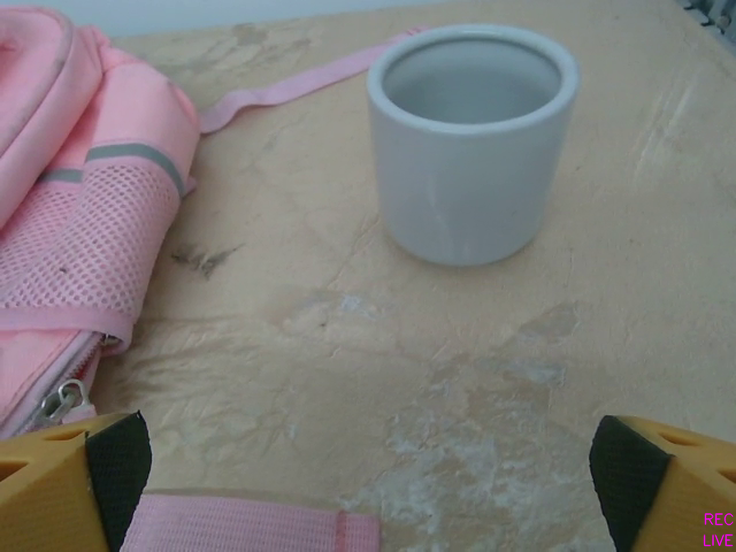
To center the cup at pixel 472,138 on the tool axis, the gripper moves 31 mm to the right and 49 mm up.
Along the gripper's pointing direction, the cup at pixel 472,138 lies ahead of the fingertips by 79 mm.
